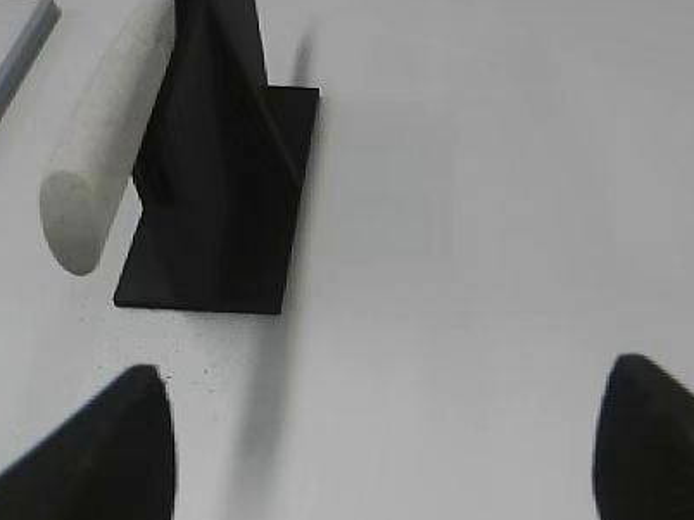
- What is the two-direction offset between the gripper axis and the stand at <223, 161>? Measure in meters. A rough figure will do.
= 0.07 left, 0.05 down
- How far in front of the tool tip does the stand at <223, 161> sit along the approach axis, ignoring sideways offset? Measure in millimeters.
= 278
